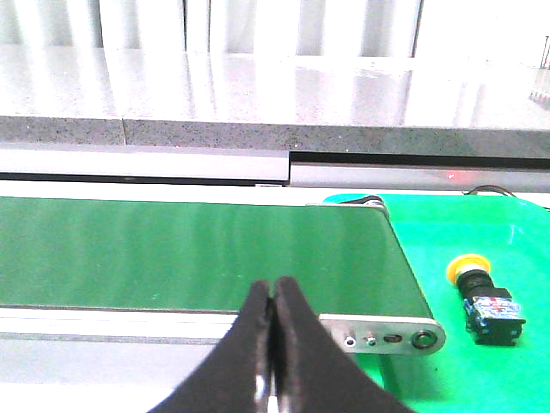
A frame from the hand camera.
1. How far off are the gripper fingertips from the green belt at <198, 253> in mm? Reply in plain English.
The green belt at <198, 253> sits 220 mm from the gripper's fingertips.
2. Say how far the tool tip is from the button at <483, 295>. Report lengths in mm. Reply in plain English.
From the end effector fingertips to the button at <483, 295> it is 290 mm.
